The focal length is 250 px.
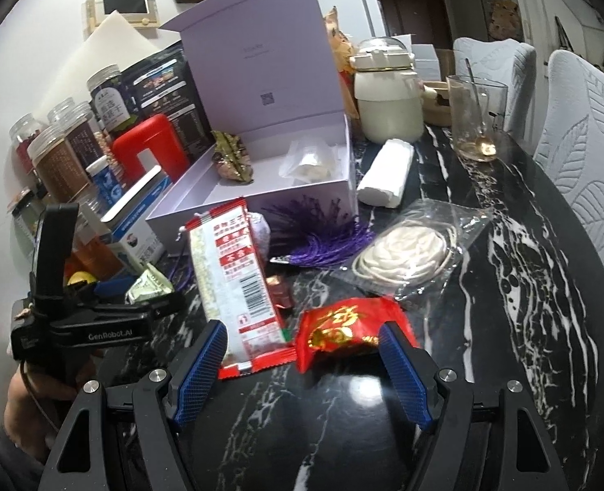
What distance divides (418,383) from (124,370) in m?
0.238

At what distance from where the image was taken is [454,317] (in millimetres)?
142

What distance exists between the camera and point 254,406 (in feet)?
0.441

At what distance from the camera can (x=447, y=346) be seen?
130mm

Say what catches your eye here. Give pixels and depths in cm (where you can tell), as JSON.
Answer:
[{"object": "purple tassel", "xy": [321, 237], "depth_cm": 21.7}, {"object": "open lilac box", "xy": [266, 179], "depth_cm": 34.5}, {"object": "small red packet", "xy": [344, 329], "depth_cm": 12.6}, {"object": "clear bag", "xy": [309, 165]}, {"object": "cream pot", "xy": [389, 102], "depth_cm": 28.0}, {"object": "white roll", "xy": [386, 171], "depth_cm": 25.1}]

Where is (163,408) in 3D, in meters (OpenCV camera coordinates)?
(-0.044, 0.050, 0.058)

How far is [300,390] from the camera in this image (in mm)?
137

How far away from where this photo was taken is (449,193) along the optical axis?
0.767ft

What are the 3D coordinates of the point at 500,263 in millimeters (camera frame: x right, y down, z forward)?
(160, 13, 157)

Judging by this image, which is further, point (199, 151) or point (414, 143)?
point (199, 151)

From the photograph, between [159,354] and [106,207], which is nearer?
[159,354]

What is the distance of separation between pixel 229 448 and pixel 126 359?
5.56 inches

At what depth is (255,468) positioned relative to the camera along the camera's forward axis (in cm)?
10.3

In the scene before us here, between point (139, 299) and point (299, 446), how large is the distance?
19.3cm

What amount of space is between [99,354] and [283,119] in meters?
0.401

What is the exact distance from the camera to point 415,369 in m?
0.077

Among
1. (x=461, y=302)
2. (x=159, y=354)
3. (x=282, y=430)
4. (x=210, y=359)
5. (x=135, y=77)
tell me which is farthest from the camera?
(x=135, y=77)

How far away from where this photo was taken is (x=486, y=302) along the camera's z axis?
14.0 cm
